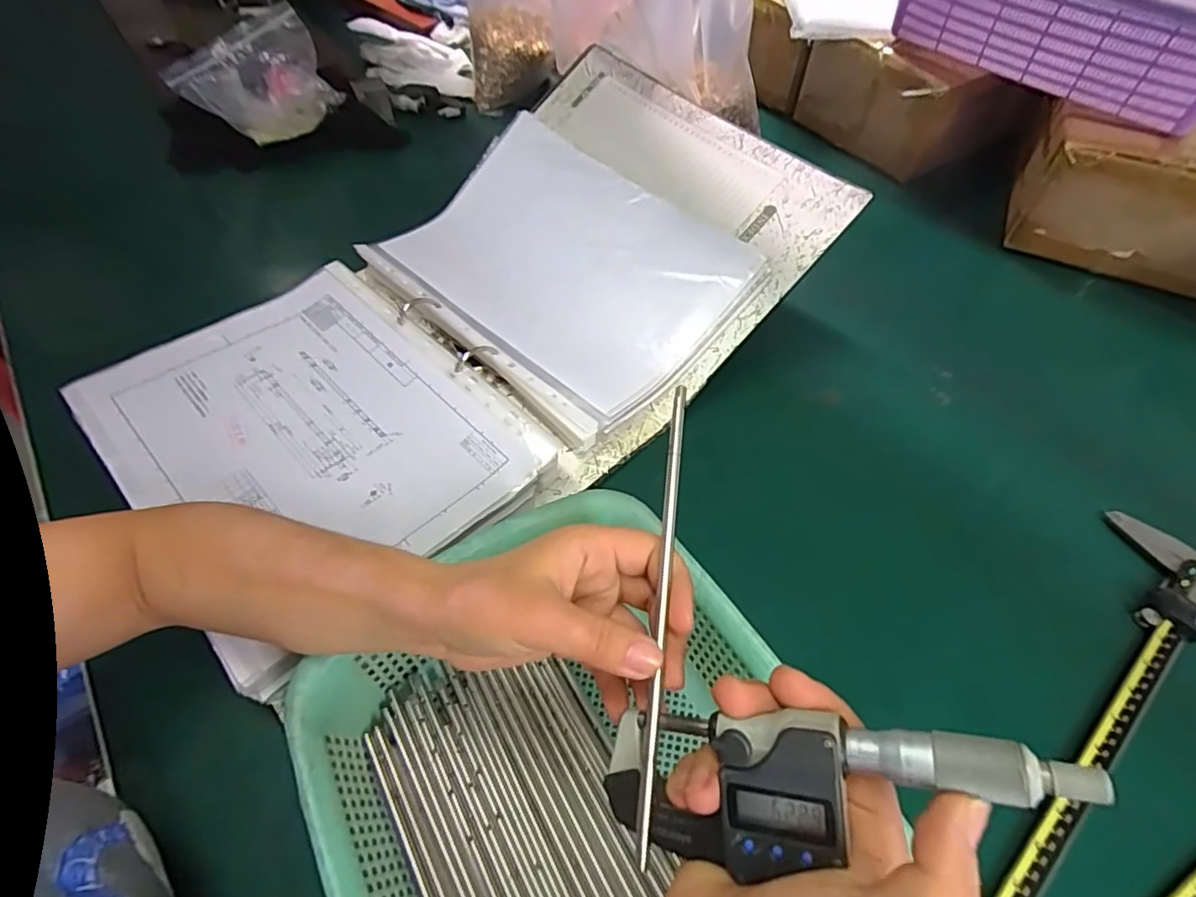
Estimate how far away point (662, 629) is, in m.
0.246
